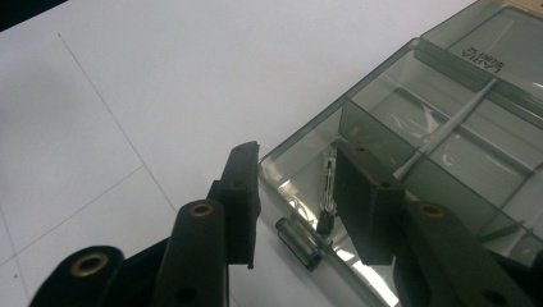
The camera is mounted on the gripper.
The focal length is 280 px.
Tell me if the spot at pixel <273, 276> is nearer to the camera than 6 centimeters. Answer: No
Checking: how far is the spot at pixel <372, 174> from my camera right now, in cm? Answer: 8.0 centimeters
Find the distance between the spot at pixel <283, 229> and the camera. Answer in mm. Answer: 132 millimeters
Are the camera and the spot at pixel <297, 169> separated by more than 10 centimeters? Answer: Yes
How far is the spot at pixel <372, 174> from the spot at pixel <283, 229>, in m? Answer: 0.064 meters
